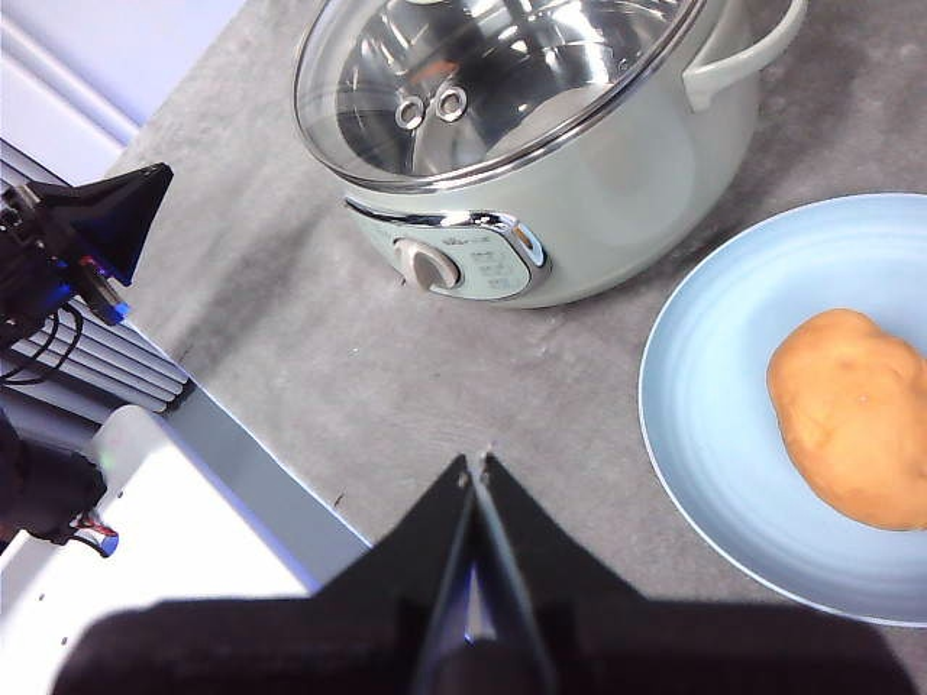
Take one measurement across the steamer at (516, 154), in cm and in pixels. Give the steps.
Actual size: about 23.1 cm
Opposite edges: (312, 154), (745, 154)
Size in pixels = 745 - 312 = 433 px
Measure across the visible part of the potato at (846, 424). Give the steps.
Actual size: about 8.5 cm
Opposite edges: (846, 309), (846, 514)
Size in pixels = 514 - 309 = 205 px
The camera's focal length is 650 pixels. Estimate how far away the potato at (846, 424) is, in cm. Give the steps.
Distance from the camera = focal length * actual size / size in pixels = 650 * 8.5 / 205 = 27.0 cm
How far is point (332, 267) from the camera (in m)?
0.512
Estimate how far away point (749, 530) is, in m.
0.299
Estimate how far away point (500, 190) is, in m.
0.298
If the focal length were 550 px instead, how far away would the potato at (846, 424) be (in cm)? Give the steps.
Distance from the camera = focal length * actual size / size in pixels = 550 * 8.5 / 205 = 22.8 cm
